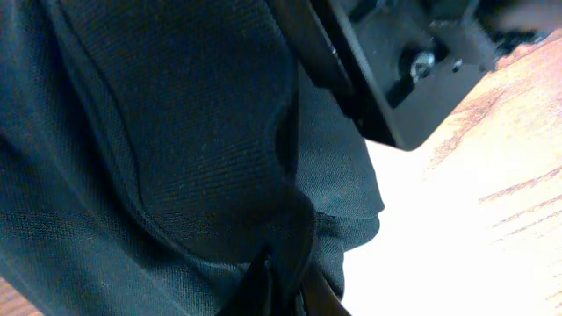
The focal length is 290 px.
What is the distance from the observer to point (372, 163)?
185 mm

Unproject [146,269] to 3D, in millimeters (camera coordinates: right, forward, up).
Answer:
(-76, 156, -61)

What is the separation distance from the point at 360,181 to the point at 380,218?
0.111 feet

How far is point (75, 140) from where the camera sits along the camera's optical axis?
146 mm

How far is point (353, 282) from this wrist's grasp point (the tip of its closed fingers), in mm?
128

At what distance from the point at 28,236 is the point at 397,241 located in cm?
22.1

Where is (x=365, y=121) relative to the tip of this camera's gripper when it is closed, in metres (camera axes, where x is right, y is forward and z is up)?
(0.020, -0.031, 0.042)

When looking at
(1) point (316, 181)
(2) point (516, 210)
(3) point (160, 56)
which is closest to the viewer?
(3) point (160, 56)

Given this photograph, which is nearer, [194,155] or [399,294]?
[194,155]

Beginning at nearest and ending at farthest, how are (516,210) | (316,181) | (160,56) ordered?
1. (160,56)
2. (316,181)
3. (516,210)

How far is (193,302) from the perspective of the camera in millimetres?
162

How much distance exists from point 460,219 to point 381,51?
18.1 centimetres

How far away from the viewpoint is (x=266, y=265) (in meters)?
0.077

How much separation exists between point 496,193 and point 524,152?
1.24 inches

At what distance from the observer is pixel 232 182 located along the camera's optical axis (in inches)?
5.04

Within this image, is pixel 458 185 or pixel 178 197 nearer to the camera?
pixel 178 197

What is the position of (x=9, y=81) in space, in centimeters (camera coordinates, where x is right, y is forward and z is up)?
(-13.7, 14.1, 3.9)

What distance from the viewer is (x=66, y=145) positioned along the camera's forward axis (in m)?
0.144

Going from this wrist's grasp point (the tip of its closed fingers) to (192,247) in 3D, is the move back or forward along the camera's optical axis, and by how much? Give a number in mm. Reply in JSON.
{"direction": "forward", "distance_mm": 52}

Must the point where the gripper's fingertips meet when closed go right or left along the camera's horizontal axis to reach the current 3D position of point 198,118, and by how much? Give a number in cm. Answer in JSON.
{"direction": "left", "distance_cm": 4.0}

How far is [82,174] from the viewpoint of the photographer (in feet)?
0.485

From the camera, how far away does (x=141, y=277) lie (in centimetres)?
16.9

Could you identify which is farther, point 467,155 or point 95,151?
point 467,155

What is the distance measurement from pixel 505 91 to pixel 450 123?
0.038 meters

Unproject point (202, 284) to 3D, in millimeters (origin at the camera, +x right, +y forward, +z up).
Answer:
(-46, 160, -71)

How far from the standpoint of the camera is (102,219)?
153 millimetres

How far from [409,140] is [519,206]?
18.5cm
